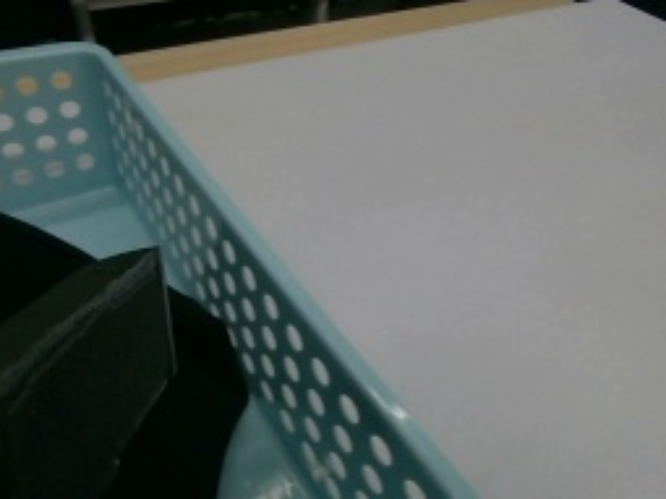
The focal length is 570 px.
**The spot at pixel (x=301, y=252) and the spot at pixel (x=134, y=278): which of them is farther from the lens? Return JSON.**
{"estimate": "spot at pixel (x=301, y=252)"}

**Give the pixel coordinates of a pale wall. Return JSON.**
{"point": null}

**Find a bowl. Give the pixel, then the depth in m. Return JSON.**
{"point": null, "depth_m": null}

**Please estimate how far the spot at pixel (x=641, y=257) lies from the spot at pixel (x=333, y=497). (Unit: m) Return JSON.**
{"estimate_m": 0.247}

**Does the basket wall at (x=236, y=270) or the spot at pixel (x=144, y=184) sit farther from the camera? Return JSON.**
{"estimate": "spot at pixel (x=144, y=184)"}

